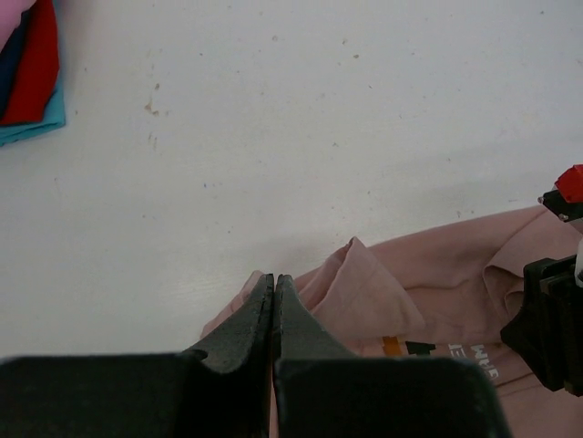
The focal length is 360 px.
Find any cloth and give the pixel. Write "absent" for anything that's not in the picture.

(437, 265)

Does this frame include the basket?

No.

